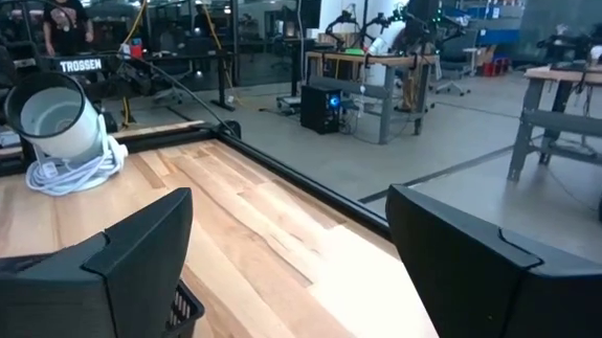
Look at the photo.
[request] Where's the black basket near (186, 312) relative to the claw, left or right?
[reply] left
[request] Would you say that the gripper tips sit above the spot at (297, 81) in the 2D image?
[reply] no
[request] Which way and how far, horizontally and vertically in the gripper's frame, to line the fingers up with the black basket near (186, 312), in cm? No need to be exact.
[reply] left 7 and down 15
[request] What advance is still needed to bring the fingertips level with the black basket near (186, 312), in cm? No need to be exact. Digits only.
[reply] 10
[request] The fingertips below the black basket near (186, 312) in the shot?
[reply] no
